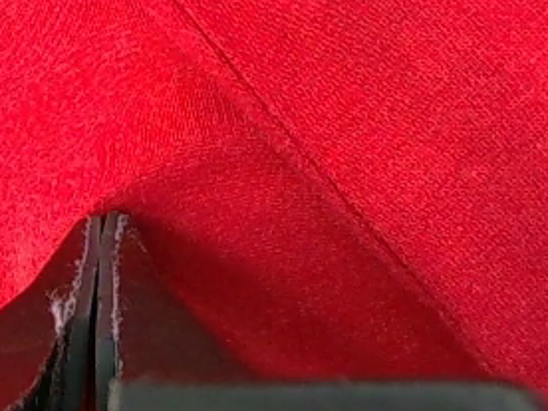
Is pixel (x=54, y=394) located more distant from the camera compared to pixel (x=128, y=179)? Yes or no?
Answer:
No
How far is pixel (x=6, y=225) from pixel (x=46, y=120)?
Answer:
2.4 cm
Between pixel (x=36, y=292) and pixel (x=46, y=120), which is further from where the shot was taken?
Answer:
Pixel (x=46, y=120)
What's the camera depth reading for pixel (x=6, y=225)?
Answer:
14.1 cm
